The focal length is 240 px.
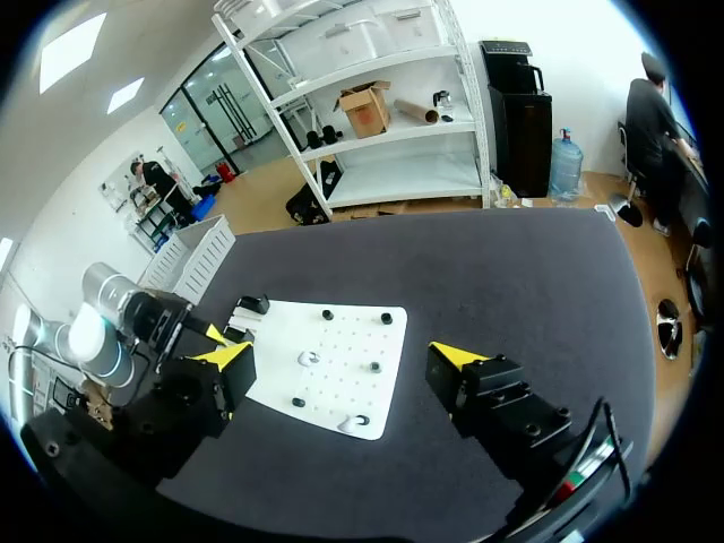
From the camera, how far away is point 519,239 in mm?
281

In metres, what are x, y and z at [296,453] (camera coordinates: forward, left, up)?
(0.208, 0.059, -0.219)

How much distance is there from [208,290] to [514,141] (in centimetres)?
159.3

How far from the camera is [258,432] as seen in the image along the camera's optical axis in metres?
0.238

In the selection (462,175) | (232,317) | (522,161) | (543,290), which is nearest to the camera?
(543,290)

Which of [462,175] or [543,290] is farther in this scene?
[462,175]

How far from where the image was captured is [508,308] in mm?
232

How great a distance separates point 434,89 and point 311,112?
0.916m

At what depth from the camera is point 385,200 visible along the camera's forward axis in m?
1.555

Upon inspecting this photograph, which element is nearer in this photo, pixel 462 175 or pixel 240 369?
pixel 240 369

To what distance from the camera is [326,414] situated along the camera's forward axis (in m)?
0.229

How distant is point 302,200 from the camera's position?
186.6 cm

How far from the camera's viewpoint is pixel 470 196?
1421mm

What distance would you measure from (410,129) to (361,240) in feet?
3.326

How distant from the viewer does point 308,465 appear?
0.194 meters

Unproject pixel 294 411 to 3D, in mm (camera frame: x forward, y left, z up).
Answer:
(243, 63, -177)

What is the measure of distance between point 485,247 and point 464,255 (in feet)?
0.118

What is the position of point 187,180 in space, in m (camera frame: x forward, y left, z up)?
(3.807, 3.222, 1.680)

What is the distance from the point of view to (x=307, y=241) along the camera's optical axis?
1.504 ft

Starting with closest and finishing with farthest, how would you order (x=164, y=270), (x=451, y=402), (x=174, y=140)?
(x=451, y=402) < (x=164, y=270) < (x=174, y=140)

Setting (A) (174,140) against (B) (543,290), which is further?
(A) (174,140)

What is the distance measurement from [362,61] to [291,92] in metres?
0.436

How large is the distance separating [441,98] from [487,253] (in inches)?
51.14
